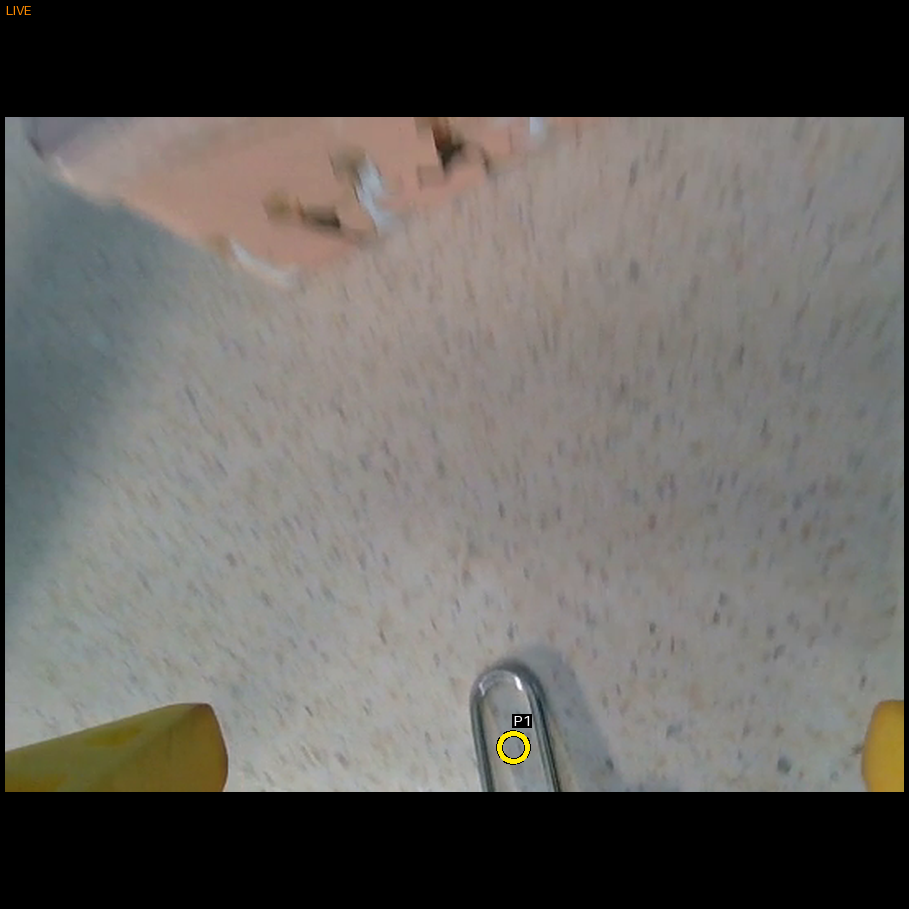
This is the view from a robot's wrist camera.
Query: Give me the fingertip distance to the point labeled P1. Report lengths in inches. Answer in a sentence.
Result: It's 4.2 in.
